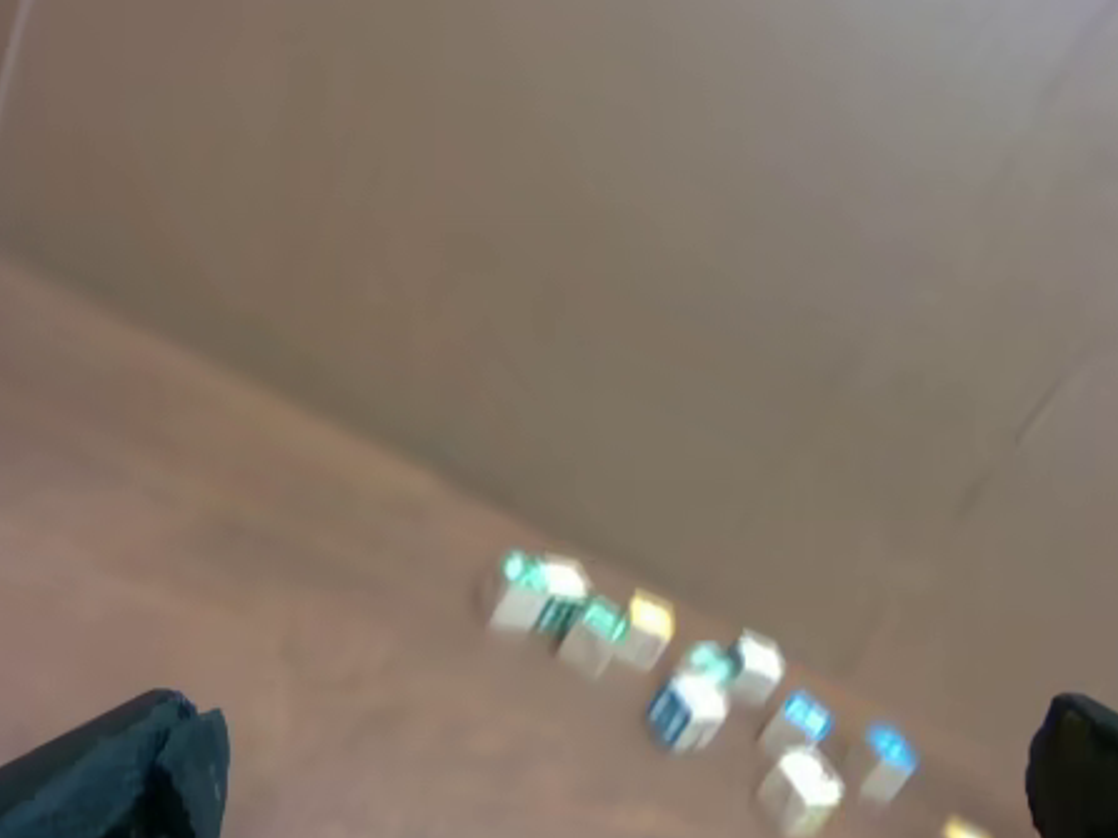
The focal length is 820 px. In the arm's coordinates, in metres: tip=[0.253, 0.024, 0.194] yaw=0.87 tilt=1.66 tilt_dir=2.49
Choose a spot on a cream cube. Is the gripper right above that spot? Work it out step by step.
Cream cube: pixel (649, 636)
Spot straight below the gripper: below the image
Offset right in the image ≈ 0.137 m
Offset up in the image ≈ 0.371 m
Image right, in the arm's axes = (cos(yaw), sin(yaw)) = (cos(0.87), sin(0.87)) = (0.645, 0.764)
Image up, in the arm's axes = (-sin(yaw), cos(yaw)) = (-0.764, 0.645)
Move = offset right · image right + offset up · image up = 0.137 · (0.645, 0.764) + 0.371 · (-0.764, 0.645) = (-0.195, 0.344) m
Target = tip + move = (0.253, 0.024) + (-0.195, 0.344) = (0.058, 0.368) m
Distance to move = √((-0.195)² + 0.344²) = 0.395 m
Lined up (within 0.02 m)? 0.395 ≥ 0.02, so no
